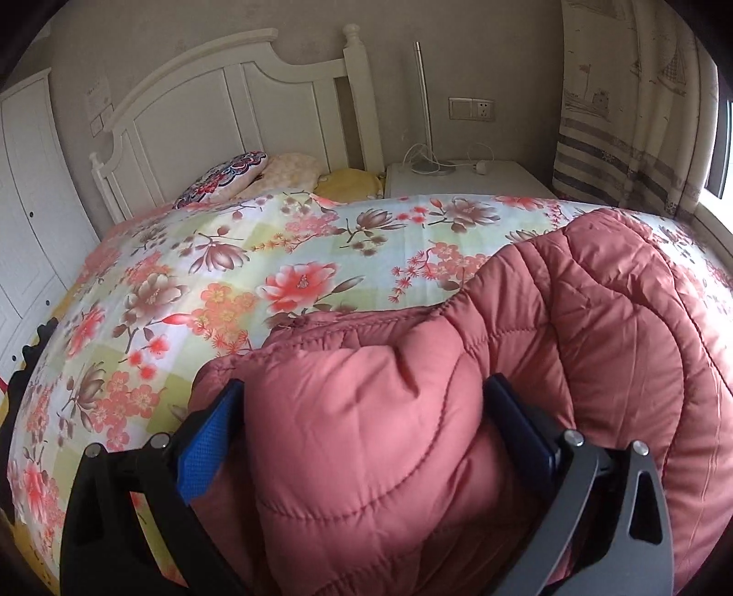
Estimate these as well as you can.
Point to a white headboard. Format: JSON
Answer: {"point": [229, 101]}
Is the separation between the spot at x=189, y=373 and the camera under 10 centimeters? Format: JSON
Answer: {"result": false}
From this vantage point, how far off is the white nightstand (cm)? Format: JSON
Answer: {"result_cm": 75.8}
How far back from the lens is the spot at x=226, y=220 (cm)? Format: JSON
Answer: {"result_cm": 32.6}
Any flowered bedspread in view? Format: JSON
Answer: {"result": true}
